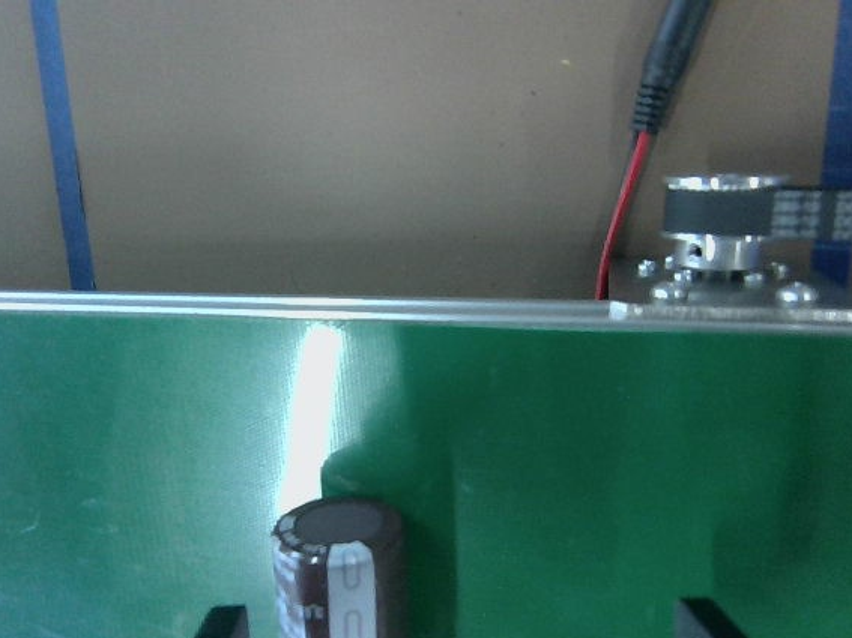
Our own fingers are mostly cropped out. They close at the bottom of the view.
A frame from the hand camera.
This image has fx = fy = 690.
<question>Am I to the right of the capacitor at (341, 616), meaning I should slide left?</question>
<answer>Yes</answer>
